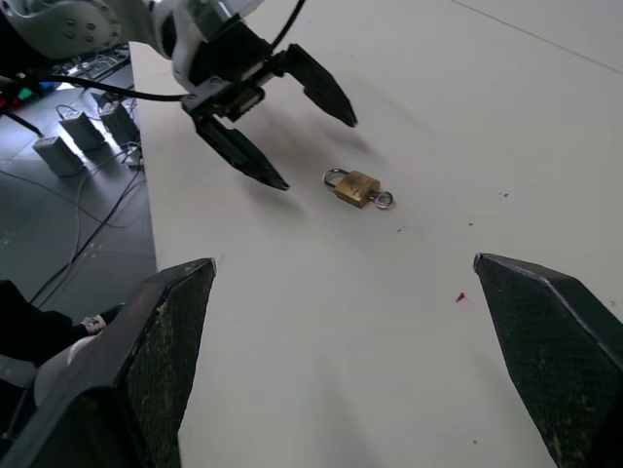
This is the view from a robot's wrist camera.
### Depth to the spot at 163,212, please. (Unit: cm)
about 29.9 cm

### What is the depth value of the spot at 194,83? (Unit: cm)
about 25.5 cm

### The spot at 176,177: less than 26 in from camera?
yep

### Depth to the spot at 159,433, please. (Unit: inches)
about 2.6 in

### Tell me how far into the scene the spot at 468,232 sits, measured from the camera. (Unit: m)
about 0.227 m

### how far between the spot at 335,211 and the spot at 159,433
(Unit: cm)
about 20.7 cm

